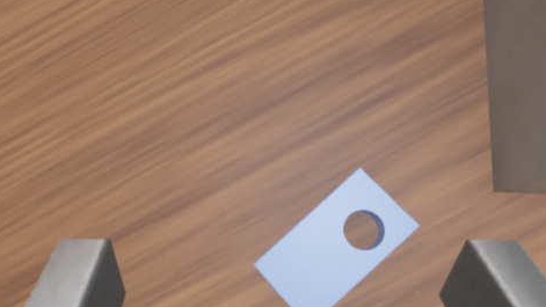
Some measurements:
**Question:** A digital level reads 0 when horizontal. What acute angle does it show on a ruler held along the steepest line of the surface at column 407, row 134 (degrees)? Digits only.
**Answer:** 0

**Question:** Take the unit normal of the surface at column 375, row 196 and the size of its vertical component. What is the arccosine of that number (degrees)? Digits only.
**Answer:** 0

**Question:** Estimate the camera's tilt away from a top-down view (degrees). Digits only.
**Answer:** 14

